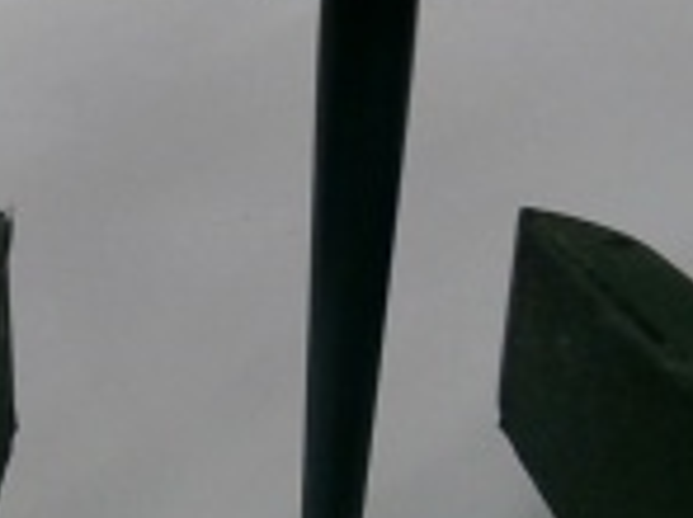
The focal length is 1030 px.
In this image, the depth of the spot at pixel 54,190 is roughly 0.21 meters.
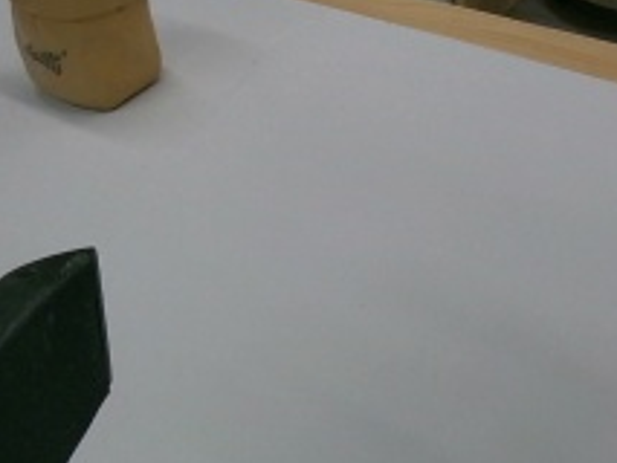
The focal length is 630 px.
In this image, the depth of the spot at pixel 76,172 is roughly 0.34 meters.
